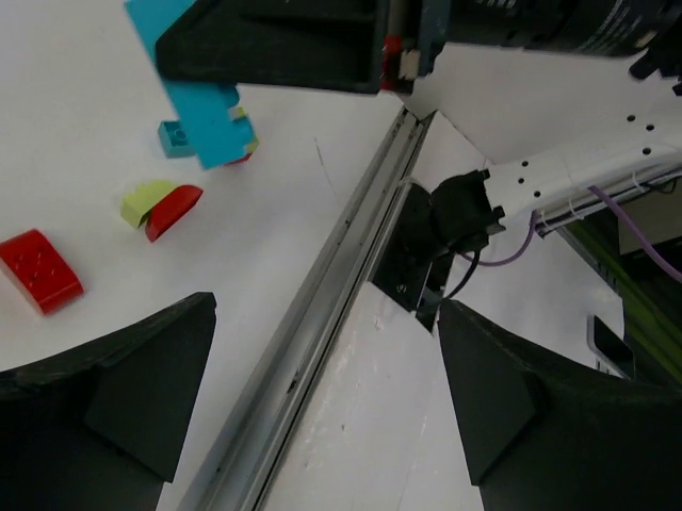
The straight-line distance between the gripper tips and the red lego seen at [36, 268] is 27 cm.
